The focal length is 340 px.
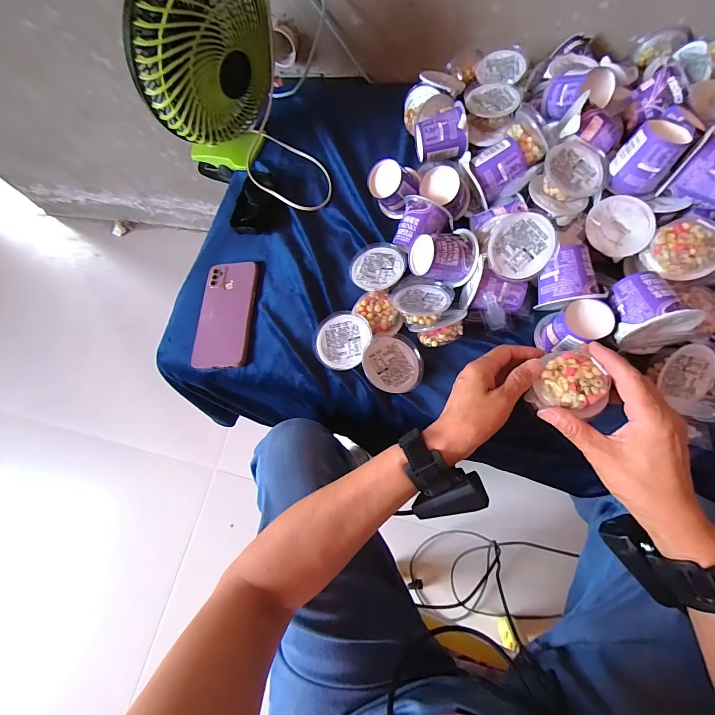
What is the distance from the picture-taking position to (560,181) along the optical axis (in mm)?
383

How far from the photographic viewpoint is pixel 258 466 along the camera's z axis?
38.3 centimetres

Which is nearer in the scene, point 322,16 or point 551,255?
point 551,255

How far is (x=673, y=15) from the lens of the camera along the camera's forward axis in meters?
0.477

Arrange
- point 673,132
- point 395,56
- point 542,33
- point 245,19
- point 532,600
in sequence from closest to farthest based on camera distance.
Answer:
1. point 673,132
2. point 245,19
3. point 542,33
4. point 395,56
5. point 532,600

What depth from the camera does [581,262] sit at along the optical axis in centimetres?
35.8

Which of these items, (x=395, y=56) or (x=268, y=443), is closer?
(x=268, y=443)

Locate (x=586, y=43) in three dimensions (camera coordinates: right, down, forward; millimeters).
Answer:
(339, -465, 501)

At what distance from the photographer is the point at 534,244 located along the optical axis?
37.0cm

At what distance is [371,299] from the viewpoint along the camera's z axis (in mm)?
431

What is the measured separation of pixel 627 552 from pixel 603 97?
514mm

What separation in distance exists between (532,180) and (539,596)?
2.527 ft

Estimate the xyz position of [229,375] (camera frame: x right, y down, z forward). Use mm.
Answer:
(-173, 25, 458)

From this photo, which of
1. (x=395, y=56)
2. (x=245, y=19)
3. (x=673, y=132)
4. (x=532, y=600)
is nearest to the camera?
(x=673, y=132)

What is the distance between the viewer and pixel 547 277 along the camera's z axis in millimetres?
375

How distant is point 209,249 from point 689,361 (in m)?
0.630

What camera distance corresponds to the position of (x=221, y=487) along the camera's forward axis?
885mm

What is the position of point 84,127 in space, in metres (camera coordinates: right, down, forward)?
(-0.839, -0.706, 1.038)

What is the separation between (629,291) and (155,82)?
61.3cm

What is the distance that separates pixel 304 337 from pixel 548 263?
0.300m

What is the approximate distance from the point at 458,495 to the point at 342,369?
0.603ft

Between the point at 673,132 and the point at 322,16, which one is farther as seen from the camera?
the point at 322,16

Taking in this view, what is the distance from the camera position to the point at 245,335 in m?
0.462
